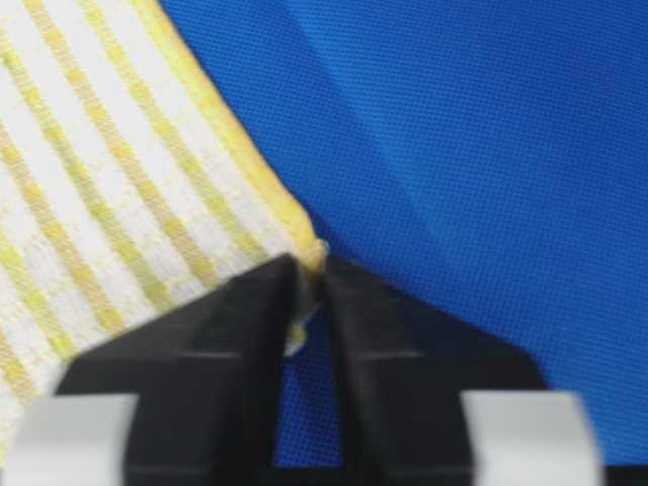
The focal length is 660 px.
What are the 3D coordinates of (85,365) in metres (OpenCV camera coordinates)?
(-0.031, 0.015, 0.086)

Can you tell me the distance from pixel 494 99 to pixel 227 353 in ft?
0.41

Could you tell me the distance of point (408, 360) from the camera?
8.8cm

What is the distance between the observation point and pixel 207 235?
0.529ft

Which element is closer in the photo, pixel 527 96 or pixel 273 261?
pixel 273 261

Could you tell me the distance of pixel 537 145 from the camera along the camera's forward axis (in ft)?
0.59

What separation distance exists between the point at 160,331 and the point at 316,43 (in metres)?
0.12

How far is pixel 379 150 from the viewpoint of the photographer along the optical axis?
17.9 centimetres

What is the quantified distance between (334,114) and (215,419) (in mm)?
118

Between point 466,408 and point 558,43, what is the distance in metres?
0.14

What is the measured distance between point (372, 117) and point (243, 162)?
3.9cm

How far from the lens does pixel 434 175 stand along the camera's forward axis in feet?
0.58

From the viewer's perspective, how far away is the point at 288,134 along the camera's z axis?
7.05 inches

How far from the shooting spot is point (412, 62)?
186 millimetres

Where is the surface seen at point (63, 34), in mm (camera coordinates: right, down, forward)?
(-70, -59, 178)

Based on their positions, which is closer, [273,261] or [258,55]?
[273,261]

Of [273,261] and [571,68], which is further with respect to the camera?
[571,68]

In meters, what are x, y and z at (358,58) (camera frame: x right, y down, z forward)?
(0.011, -0.055, 0.186)

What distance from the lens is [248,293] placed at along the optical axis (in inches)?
4.78

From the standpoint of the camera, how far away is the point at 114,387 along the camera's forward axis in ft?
0.27

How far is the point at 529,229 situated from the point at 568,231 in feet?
0.03
